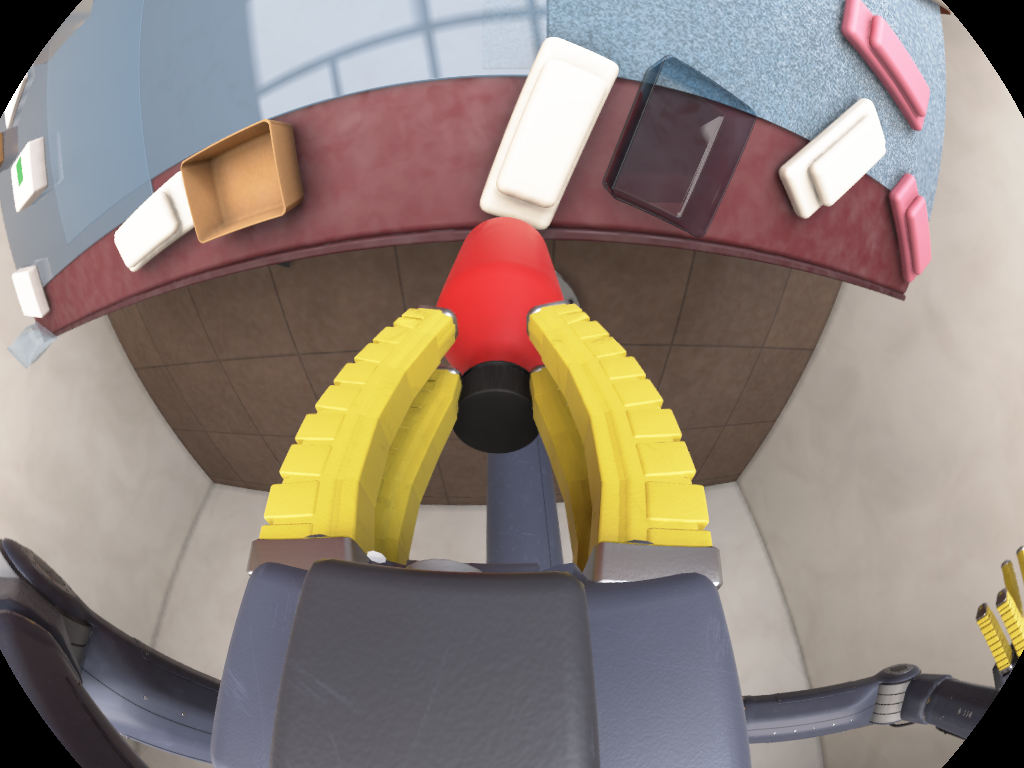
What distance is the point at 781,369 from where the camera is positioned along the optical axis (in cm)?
150.5

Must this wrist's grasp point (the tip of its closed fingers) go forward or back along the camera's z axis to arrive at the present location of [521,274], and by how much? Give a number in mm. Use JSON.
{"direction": "forward", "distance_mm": 50}

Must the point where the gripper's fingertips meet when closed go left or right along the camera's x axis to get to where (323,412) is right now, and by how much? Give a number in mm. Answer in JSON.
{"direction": "left", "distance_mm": 45}

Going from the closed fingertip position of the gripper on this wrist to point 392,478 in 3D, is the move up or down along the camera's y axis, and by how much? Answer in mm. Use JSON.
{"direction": "down", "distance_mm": 43}

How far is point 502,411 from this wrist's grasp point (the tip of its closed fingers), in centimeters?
2.5

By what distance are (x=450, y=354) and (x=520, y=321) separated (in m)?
0.05

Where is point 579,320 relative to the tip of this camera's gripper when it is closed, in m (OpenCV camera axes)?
(0.032, -0.011, -0.024)

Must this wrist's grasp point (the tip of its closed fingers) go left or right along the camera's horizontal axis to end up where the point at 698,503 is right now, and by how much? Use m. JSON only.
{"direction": "right", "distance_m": 0.047}

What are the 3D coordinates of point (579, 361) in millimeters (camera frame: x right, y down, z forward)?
(21, -7, 104)

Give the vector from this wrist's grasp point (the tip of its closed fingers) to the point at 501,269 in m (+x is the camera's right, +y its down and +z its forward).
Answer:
(0.002, -0.055, 0.049)

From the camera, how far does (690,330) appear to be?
135.0cm

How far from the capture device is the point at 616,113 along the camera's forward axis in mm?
299

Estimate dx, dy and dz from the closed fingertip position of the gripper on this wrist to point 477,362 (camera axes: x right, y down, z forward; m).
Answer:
(-0.009, 0.002, 0.023)

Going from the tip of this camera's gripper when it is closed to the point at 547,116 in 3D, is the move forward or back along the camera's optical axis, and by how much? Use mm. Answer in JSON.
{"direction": "forward", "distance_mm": 115}

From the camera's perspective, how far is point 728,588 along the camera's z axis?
1.57 metres

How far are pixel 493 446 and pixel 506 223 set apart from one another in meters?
0.21

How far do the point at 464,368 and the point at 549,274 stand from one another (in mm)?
89

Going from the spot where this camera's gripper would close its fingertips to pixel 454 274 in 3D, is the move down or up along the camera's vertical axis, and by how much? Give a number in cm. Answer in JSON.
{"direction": "up", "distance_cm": 5.8}

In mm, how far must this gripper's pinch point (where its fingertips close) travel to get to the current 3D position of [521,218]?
272

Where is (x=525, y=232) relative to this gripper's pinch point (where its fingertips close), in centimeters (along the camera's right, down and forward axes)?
(1.9, -11.6, 13.0)
